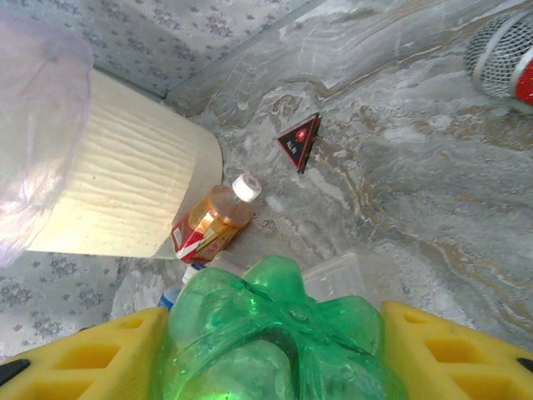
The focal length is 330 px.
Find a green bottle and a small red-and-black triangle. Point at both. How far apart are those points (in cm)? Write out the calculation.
Green bottle: pixel (248, 337), depth ≈ 7.4 cm
Small red-and-black triangle: pixel (296, 142), depth ≈ 35.9 cm
Difference across the image ≈ 10.3 cm
Depth difference = 35.9 − 7.4 = 28.5 cm
Distance = √(difference across the image² + depth difference²) = √(10.3² + 28.5²) = 30.3 cm
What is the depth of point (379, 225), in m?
0.272
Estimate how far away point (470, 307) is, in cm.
21.0
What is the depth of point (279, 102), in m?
0.413
